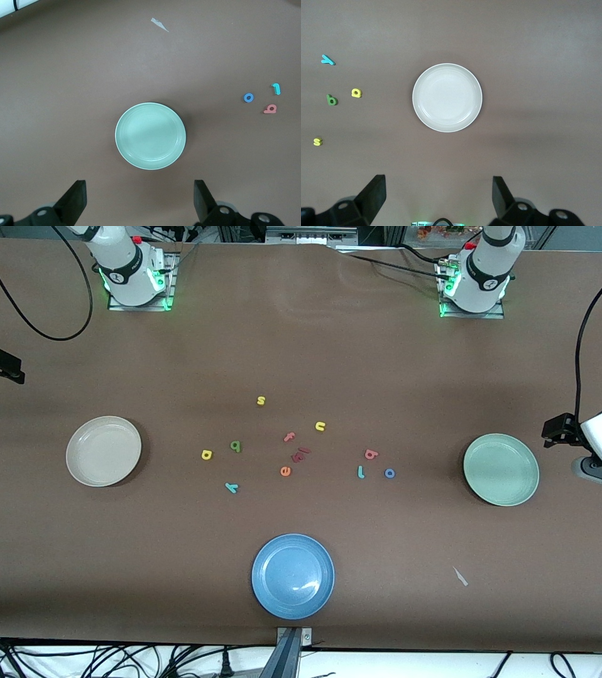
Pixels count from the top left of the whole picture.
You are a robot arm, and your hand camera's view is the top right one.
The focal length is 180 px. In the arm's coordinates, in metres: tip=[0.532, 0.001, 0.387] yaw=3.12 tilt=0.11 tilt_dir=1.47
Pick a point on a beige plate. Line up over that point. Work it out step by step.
Beige plate: at (447, 97)
Going straight down, the gripper lands at: (449, 104)
Gap right in the picture ≈ -0.003 m
Gap up in the picture ≈ 0.019 m
Picture right, in the arm's axes = (cos(yaw), sin(yaw)) = (cos(3.12), sin(3.12)) = (-1.000, 0.022)
Picture up, in the arm's axes = (-sin(yaw), cos(yaw)) = (-0.022, -1.000)
Move = gap right × picture right + gap up × picture up = -0.003 × (-1.000, 0.022) + 0.019 × (-0.022, -1.000) = (0.003, -0.019) m
Target = tip + move = (0.532, 0.001) + (0.003, -0.019) = (0.535, -0.018) m
Length of the move = √(0.003² + (-0.019)²) = 0.019 m
Lined up before the move (within 0.02 m)? 0.019 < 0.02, so yes
